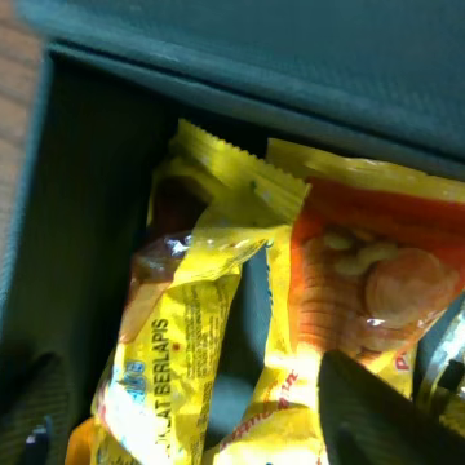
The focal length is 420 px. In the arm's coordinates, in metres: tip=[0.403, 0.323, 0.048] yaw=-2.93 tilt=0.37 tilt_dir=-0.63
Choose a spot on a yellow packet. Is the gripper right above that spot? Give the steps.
Yellow packet: pixel (164, 349)
Where the gripper would land: (207, 344)
Offset right in the picture ≈ -0.011 m
Offset up in the picture ≈ -0.001 m
Picture right, in the arm's axes = (cos(yaw), sin(yaw)) = (cos(-2.93), sin(-2.93)) = (-0.978, -0.210)
Picture up, in the arm's axes = (-sin(yaw), cos(yaw)) = (0.210, -0.978)
Move = offset right * picture right + offset up * picture up = -0.011 * (-0.978, -0.210) + (-0.001) * (0.210, -0.978) = (0.011, 0.003) m
Goal = tip + move = (0.403, 0.323) + (0.011, 0.003) = (0.414, 0.326) m
Distance to move = sqrt(0.011^2 + 0.003^2) = 0.011 m
Lined up (within 0.02 m)? 0.011 < 0.02, so yes
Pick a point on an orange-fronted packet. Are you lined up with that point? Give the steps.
Orange-fronted packet: pixel (385, 284)
Where the gripper would land: (207, 344)
Offset right in the picture ≈ 0.044 m
Offset up in the picture ≈ 0.020 m
Picture right, in the arm's axes = (cos(yaw), sin(yaw)) = (cos(-2.93), sin(-2.93)) = (-0.978, -0.210)
Picture up, in the arm's axes = (-sin(yaw), cos(yaw)) = (0.210, -0.978)
Move = offset right * picture right + offset up * picture up = 0.044 * (-0.978, -0.210) + 0.020 * (0.210, -0.978) = (-0.039, -0.029) m
Goal = tip + move = (0.403, 0.323) + (-0.039, -0.029) = (0.364, 0.294) m
Distance to move = sqrt((-0.039)^2 + (-0.029)^2) = 0.049 m
Lined up (within 0.02 m)? 0.049 >= 0.02, so no
